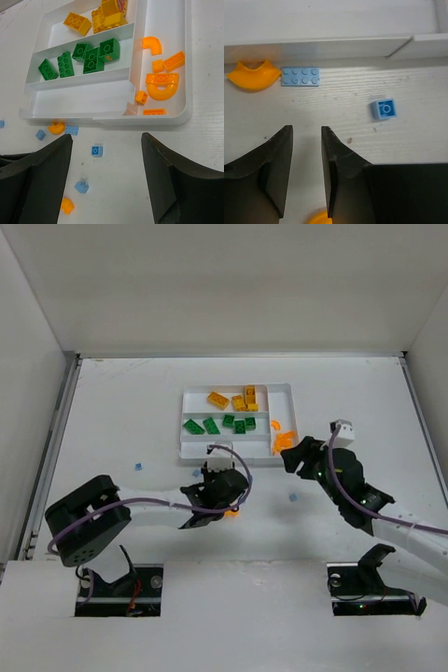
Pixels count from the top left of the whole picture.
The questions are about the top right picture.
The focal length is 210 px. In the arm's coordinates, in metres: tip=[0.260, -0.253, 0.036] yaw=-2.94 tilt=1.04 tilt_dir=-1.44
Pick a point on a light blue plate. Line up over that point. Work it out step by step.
Light blue plate: at (300, 76)
Where the gripper would land: (307, 131)
Error right in the picture ≈ -0.006 m
Error up in the picture ≈ 0.046 m
Picture right, in the arm's axes = (cos(yaw), sin(yaw)) = (cos(-2.94), sin(-2.94)) = (-0.980, -0.200)
Picture up, in the arm's axes = (-sin(yaw), cos(yaw)) = (0.200, -0.980)
Move = error right × picture right + error up × picture up = -0.006 × (-0.980, -0.200) + 0.046 × (0.200, -0.980) = (0.015, -0.044) m
New position = tip + move = (0.260, -0.253) + (0.015, -0.044) = (0.275, -0.297) m
Distance to move = √(0.015² + (-0.044)²) = 0.046 m
Already lined up (within 0.02 m)? 0.046 ≥ 0.02, so no
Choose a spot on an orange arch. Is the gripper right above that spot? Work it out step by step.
Orange arch: at (254, 75)
Where the gripper would land: (307, 131)
Error right in the picture ≈ -0.043 m
Error up in the picture ≈ 0.045 m
Picture right, in the arm's axes = (cos(yaw), sin(yaw)) = (cos(-2.94), sin(-2.94)) = (-0.980, -0.200)
Picture up, in the arm's axes = (-sin(yaw), cos(yaw)) = (0.200, -0.980)
Move = error right × picture right + error up × picture up = -0.043 × (-0.980, -0.200) + 0.045 × (0.200, -0.980) = (0.051, -0.036) m
New position = tip + move = (0.260, -0.253) + (0.051, -0.036) = (0.311, -0.289) m
Distance to move = √(0.051² + (-0.036)²) = 0.062 m
Lined up (within 0.02 m)? 0.062 ≥ 0.02, so no
